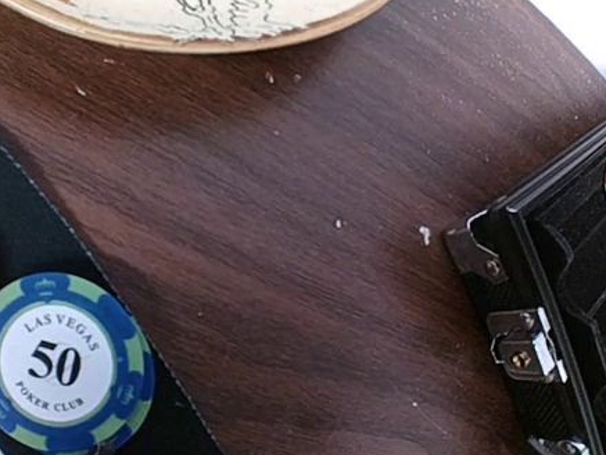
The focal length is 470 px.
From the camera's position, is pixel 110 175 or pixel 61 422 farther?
pixel 110 175

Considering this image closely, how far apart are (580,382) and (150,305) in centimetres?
12.7

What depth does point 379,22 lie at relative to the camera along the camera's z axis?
16.0 cm

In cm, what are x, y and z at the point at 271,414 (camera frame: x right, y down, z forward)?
(-0.9, 4.9, 11.7)

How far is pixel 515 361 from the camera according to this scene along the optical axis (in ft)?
0.421

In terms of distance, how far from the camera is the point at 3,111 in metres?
0.101

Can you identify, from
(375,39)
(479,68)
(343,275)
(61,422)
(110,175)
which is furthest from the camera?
(479,68)

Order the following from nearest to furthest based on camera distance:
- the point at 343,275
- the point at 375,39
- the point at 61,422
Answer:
the point at 61,422 < the point at 343,275 < the point at 375,39

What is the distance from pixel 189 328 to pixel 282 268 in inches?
1.17

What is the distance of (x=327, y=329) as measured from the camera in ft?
0.420

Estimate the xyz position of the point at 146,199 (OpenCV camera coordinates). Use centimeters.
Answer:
(-3.9, -0.7, 11.4)

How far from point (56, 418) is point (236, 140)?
8.5cm

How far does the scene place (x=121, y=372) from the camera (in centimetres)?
9.5

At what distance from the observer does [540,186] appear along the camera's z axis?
0.132 m

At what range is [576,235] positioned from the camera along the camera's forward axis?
0.177 m

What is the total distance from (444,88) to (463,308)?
0.268 feet

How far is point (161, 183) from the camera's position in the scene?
11.7 cm

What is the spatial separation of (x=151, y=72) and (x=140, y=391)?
0.083m

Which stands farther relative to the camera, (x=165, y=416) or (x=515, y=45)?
(x=515, y=45)

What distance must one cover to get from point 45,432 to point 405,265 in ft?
0.362

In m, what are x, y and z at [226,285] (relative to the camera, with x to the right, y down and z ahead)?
(-0.019, 0.015, 0.119)

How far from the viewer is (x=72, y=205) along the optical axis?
0.347 feet

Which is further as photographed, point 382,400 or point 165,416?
point 382,400
